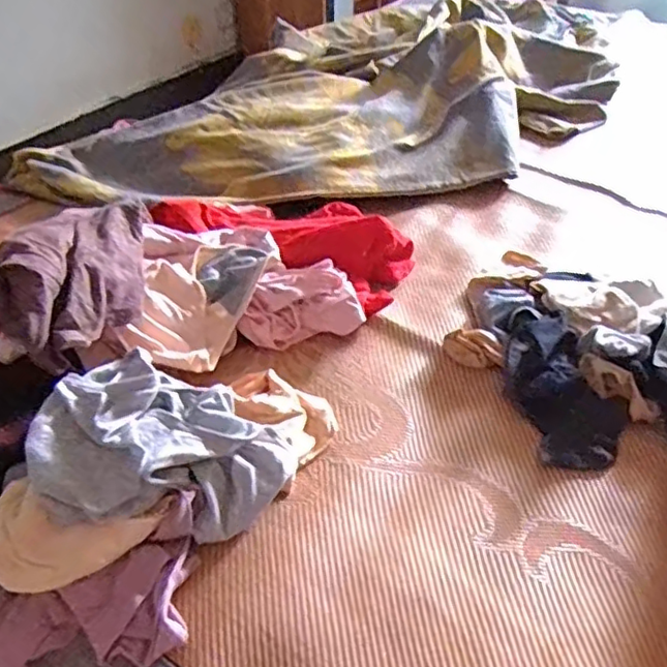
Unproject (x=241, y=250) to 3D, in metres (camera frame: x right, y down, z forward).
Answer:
(-0.110, -0.099, 0.782)

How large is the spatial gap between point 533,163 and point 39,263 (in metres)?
0.78

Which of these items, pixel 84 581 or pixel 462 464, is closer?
pixel 84 581

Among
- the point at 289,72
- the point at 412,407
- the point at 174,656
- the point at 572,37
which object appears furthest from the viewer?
the point at 572,37

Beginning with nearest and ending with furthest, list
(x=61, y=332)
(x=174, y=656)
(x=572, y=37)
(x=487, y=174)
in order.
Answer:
1. (x=174, y=656)
2. (x=61, y=332)
3. (x=487, y=174)
4. (x=572, y=37)

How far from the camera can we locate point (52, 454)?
0.53 metres

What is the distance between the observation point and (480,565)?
1.835 feet

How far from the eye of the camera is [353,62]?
1206 millimetres

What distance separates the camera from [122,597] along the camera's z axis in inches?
20.40

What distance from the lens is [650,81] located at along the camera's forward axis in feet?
4.46

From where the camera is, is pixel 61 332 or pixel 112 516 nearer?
pixel 112 516

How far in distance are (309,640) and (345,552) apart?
3.27 inches

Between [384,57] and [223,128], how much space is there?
1.279 feet

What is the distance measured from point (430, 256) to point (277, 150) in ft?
1.04

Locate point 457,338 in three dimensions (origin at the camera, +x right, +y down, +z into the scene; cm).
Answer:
(14.5, 0.6, 73.7)

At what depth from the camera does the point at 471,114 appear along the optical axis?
42.64 inches

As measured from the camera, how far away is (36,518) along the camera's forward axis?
517 millimetres

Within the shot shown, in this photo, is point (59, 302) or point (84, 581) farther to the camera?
point (59, 302)

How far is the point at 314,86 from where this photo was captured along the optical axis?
1141 mm

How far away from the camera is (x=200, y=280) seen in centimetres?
74.5

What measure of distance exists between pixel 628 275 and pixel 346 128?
50.4 cm

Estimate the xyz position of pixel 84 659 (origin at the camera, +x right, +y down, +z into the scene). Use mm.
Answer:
(-199, 261, 508)

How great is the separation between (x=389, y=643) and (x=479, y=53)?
1.01m
